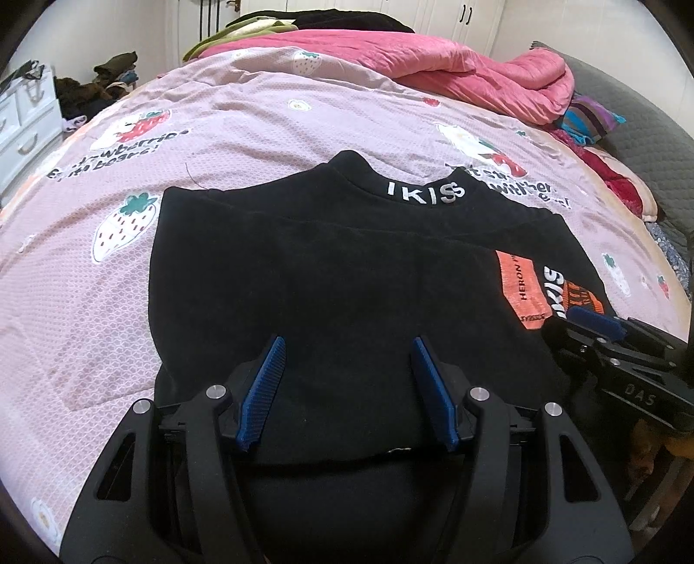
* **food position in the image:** Food not found.
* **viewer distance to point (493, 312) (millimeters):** 150
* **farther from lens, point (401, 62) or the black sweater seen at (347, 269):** point (401, 62)
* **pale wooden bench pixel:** No pale wooden bench in view.
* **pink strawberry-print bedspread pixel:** (260, 117)
